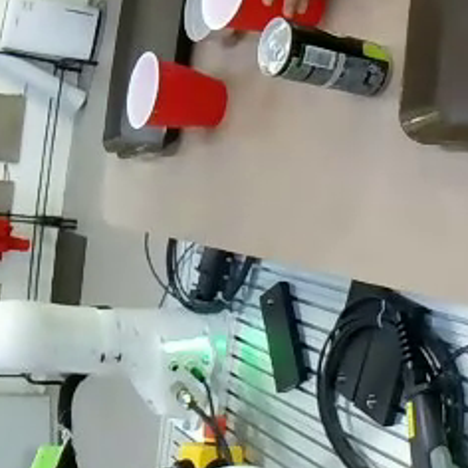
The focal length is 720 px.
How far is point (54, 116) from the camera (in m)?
4.433
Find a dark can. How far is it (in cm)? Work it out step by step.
Position in the image: (304, 56)
Edge pixels: (316, 86), (330, 35)
Apparent span = √((330 - 316)² + (86 - 35)²) = 53 px
Physical span ≈ 4.8 cm
Distance = focal length · physical span / apparent span = 720 · 4.8 / 53 = 65.2 cm
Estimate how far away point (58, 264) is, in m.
4.456
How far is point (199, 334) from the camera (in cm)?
117.2
